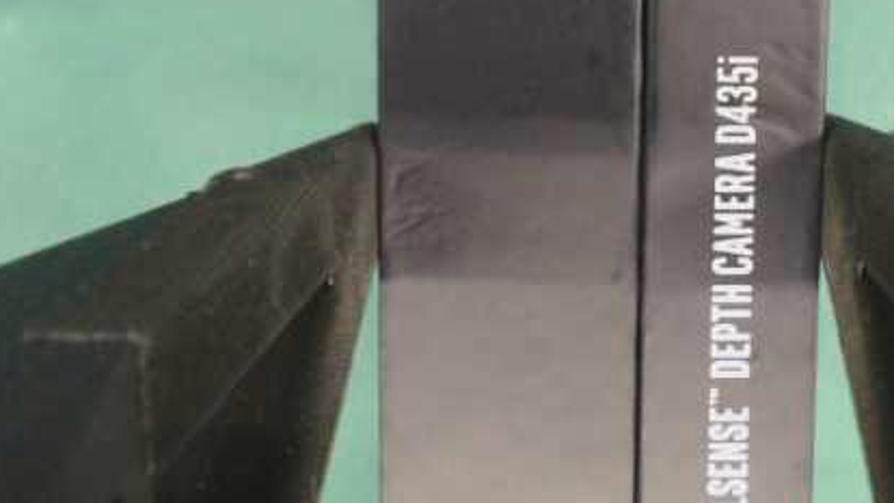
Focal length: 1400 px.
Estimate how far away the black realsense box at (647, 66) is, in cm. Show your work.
Real span ≈ 4.9 cm
Opposite edges: (383, 66), (823, 66)
Span in the image = 823 − 383 = 440 px
Distance = focal length × real span / span in the image = 1400 × 4.9 / 440 = 15.6 cm
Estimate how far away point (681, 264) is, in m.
0.16
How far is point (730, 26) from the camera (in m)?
0.15
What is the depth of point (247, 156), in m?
0.31
